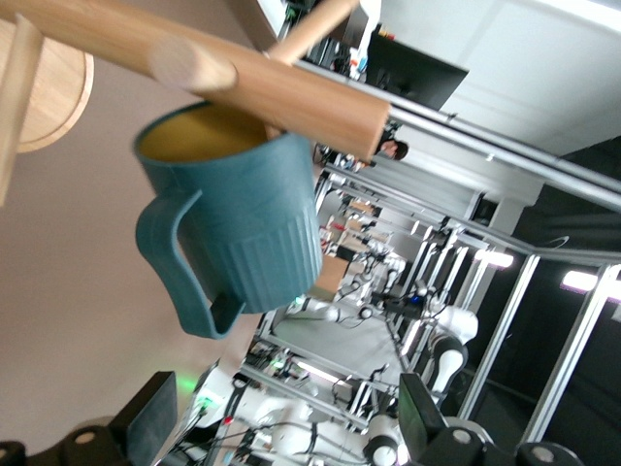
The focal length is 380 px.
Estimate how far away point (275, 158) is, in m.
0.155
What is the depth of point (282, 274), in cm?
19.1
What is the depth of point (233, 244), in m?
0.173
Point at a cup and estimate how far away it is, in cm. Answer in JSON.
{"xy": [227, 232], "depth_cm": 16.8}
